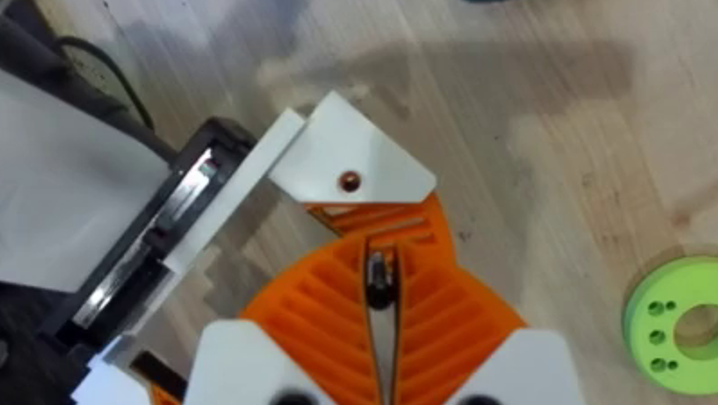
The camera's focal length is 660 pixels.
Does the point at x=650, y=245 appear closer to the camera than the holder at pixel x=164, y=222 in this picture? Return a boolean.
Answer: False
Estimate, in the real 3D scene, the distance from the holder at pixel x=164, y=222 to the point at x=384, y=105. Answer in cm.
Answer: Roughly 20.7 cm.
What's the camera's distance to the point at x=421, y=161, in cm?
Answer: Roughly 41.0 cm.
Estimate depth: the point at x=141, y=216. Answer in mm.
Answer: Roughly 226 mm.
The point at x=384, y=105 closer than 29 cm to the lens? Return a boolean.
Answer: False
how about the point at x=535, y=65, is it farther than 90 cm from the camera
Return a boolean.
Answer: False
